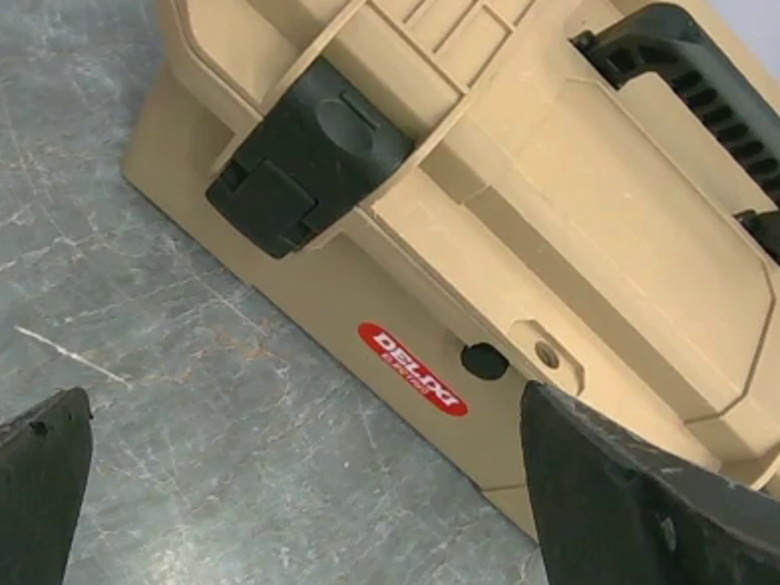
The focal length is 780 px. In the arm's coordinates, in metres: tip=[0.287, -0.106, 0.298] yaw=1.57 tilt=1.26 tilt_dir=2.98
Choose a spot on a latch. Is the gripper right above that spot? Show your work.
Latch: pixel (307, 172)
Going straight down, the gripper lands at: (59, 524)
Gap right in the image ~ 0.057 m
Gap up in the image ~ 0.125 m
Image right, in the arm's axes = (cos(yaw), sin(yaw)) = (cos(1.57), sin(1.57)) = (0.001, 1.000)
Image up, in the arm's axes = (-sin(yaw), cos(yaw)) = (-1.000, 0.001)
Move = gap right * image right + gap up * image up = 0.057 * (0.001, 1.000) + 0.125 * (-1.000, 0.001) = (-0.125, 0.057) m
Target = tip + move = (0.287, -0.106) + (-0.125, 0.057) = (0.162, -0.049) m
Distance to move = sqrt((-0.125)**2 + 0.057**2) = 0.137 m
Lined up (within 0.02 m)? 0.137 >= 0.02, so no
